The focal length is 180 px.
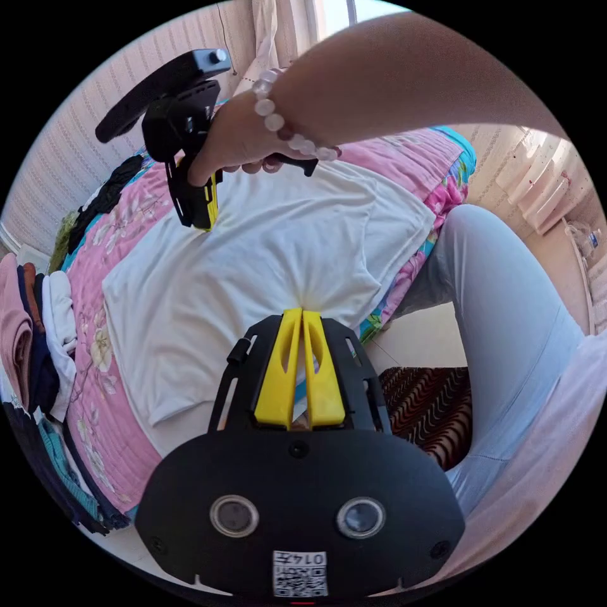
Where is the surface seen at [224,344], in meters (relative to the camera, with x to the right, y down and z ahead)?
(-0.075, 0.032, 0.153)

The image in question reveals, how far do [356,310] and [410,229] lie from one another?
0.474 ft

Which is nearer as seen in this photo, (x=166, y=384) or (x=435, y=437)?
(x=166, y=384)

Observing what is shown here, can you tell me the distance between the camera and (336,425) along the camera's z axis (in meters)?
0.06

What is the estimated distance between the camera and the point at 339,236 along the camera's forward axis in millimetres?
187

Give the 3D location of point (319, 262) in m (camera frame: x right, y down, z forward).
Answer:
(0.014, -0.049, 0.179)

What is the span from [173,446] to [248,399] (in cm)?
18.5

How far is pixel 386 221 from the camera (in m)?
0.20

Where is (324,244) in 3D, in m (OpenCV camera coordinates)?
(0.020, -0.070, 0.184)

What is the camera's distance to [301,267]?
0.18m

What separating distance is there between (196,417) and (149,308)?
0.457ft

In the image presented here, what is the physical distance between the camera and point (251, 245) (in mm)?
187

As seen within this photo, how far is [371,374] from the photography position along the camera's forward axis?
7.7 cm

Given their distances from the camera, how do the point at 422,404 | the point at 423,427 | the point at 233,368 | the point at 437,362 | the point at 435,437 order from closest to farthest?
the point at 233,368, the point at 435,437, the point at 423,427, the point at 422,404, the point at 437,362

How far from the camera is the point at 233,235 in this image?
19.4 centimetres

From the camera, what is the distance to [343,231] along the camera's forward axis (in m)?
0.19

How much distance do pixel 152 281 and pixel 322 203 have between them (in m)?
0.24

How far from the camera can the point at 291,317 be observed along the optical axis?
0.11m

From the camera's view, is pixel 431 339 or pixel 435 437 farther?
pixel 431 339

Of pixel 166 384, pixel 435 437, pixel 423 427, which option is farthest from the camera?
pixel 423 427

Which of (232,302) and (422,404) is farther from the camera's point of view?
(422,404)

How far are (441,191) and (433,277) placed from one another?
0.18 metres

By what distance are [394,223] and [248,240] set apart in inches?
7.32
